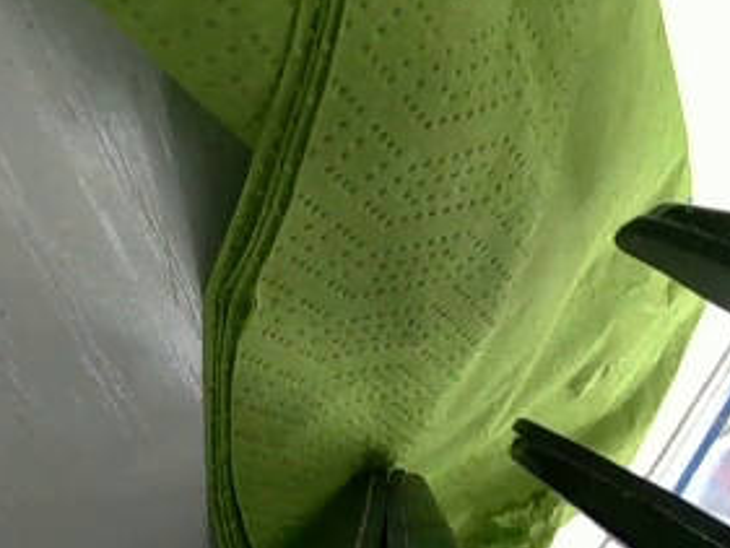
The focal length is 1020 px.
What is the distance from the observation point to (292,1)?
0.083 metres

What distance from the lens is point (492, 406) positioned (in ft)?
0.493

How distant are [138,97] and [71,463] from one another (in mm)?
33

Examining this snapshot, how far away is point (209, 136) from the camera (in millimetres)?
86

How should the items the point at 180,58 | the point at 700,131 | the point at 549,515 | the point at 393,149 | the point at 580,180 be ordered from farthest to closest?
1. the point at 700,131
2. the point at 549,515
3. the point at 580,180
4. the point at 393,149
5. the point at 180,58

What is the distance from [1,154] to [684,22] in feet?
0.467

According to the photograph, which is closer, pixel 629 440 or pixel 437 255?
pixel 437 255

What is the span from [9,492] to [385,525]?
4.8cm

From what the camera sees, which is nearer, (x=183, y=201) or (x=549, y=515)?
(x=183, y=201)

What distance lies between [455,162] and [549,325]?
49 millimetres

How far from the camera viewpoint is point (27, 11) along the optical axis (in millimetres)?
67

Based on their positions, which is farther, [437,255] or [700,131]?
[700,131]

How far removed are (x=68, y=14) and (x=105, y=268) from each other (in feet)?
0.070

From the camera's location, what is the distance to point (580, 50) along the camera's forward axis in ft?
0.388

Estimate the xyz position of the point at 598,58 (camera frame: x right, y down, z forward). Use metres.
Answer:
(0.028, -0.025, 0.123)

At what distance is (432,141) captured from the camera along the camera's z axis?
0.105 metres

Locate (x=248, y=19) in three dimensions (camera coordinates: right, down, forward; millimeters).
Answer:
(-9, -19, 80)

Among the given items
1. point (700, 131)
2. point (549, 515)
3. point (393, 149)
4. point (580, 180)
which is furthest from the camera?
point (700, 131)

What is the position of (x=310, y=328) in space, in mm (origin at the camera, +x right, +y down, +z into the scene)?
(-6, 6, 109)

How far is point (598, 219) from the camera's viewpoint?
0.478ft

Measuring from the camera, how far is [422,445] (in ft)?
0.465

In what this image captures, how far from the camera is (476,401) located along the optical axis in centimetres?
14.5

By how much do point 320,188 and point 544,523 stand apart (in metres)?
0.105
